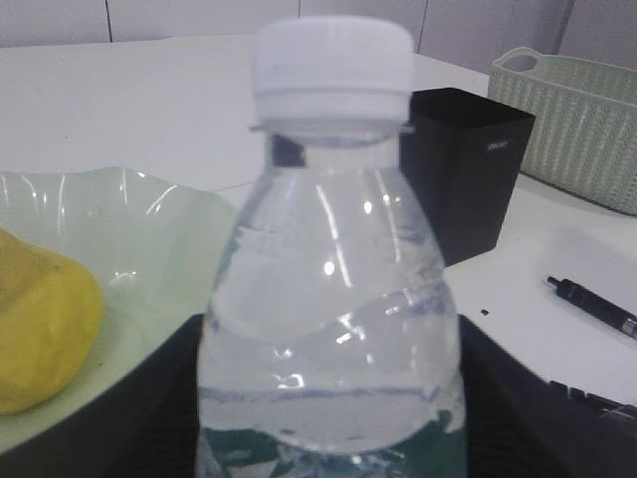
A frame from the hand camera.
the matte black square pen holder @ column 463, row 151 left/right of gripper = right
forward reach from fingertips to the matte black square pen holder @ column 463, row 151 = 18.0 cm
tool tip to the bottle @ column 330, row 377 = 2.9 cm
gripper-frame vertical shift to the matte black square pen holder @ column 463, row 151 = 0.9 cm up
